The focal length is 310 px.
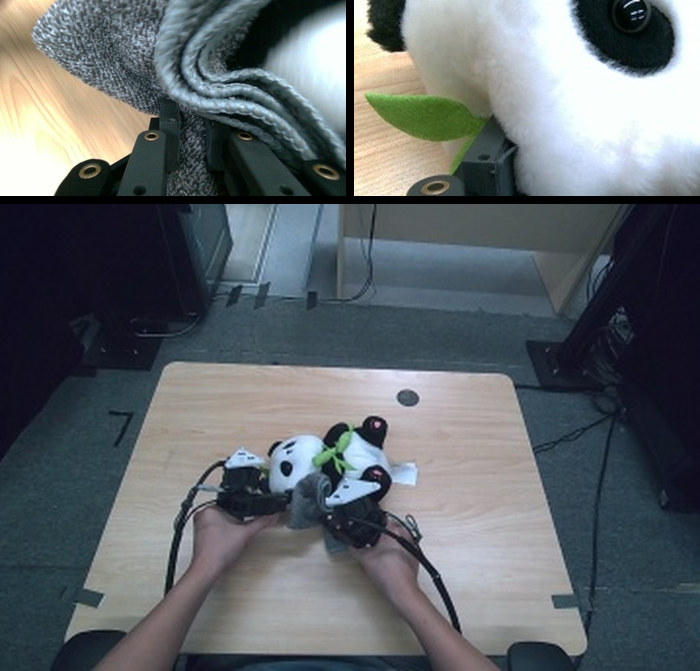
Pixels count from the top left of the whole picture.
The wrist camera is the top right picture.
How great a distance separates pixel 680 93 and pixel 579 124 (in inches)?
1.29

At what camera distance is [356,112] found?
0.486 ft

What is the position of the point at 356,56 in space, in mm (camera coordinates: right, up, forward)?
(-81, 19, 165)

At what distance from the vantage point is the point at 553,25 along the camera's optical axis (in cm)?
9.3

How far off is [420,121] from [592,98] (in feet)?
0.218

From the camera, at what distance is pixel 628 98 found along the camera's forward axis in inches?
3.58

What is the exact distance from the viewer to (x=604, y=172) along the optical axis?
0.301ft

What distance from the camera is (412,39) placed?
0.407 ft

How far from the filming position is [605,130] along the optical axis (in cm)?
9.1

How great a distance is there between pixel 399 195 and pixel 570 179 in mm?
80

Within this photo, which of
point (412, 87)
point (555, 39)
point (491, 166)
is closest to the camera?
point (491, 166)

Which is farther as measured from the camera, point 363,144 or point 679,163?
point 363,144

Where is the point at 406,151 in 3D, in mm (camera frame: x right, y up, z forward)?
(-51, -24, 142)

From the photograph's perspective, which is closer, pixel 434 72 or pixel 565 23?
pixel 565 23

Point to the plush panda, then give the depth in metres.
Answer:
[576, 77], 0.091 metres

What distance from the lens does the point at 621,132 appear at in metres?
0.091

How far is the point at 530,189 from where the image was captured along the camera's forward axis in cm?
8.4

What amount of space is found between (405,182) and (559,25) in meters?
0.091
